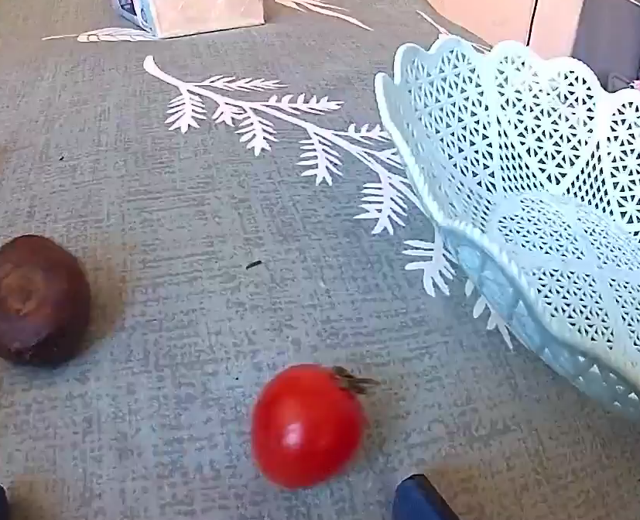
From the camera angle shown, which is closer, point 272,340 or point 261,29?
point 272,340

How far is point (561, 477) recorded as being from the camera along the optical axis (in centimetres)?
11.9

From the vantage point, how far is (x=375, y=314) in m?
0.15

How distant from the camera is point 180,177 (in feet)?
0.63

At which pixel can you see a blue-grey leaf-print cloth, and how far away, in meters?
(169, 213), 0.174 meters

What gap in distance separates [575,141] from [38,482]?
0.28 metres

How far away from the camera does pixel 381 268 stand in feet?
0.55

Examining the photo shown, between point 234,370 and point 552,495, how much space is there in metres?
0.10

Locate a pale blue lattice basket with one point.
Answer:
(603, 245)

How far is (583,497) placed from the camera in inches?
4.51

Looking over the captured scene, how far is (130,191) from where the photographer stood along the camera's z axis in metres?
0.18

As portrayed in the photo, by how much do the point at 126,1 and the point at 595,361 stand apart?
39.4cm

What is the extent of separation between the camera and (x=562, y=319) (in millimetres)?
163

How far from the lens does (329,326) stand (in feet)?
0.47

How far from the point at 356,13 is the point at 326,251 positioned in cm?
34.1

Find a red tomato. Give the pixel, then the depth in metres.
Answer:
(306, 425), 0.095 metres

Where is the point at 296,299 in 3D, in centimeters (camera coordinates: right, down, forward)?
(-0.7, 1.3, 15.1)

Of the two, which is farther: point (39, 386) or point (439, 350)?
point (439, 350)

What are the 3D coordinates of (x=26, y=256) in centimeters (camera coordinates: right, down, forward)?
(-8.3, -0.4, 11.9)

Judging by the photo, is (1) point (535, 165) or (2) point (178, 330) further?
(1) point (535, 165)
